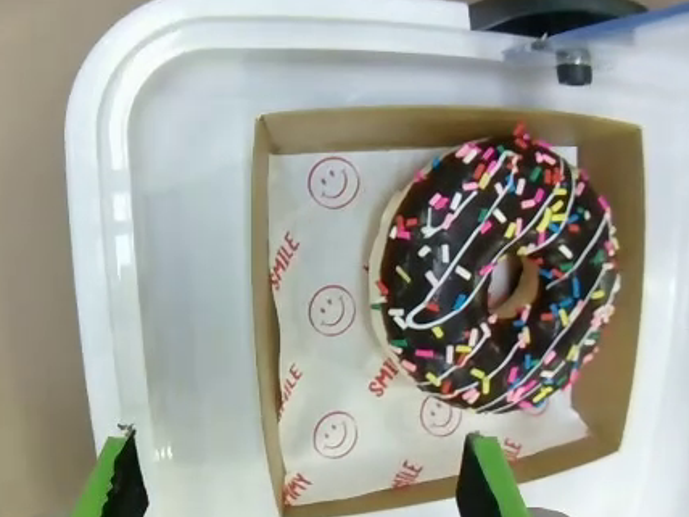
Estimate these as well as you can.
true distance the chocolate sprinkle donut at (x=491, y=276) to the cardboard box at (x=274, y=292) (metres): 0.070
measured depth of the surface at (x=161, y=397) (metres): 0.188
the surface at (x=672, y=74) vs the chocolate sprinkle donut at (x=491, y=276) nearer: chocolate sprinkle donut at (x=491, y=276)
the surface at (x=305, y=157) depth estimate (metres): 0.193
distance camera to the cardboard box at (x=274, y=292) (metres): 0.190
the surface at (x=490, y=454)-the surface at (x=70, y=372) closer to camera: surface at (x=490, y=454)
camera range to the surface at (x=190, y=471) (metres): 0.196
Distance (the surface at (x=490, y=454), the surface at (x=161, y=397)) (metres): 0.115
